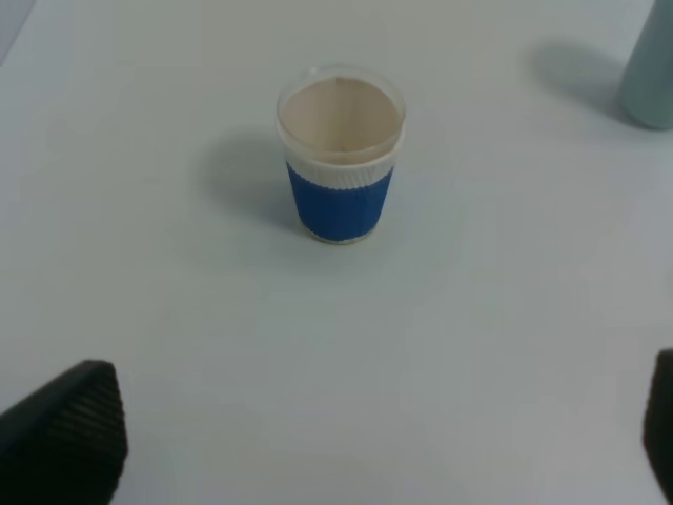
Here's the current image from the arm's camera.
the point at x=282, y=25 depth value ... 57.3 centimeters
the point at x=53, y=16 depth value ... 58.2 centimeters
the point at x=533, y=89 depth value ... 52.5 centimeters
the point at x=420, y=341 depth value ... 38.0 centimeters
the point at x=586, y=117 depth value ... 50.6 centimeters
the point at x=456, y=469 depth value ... 33.2 centimeters
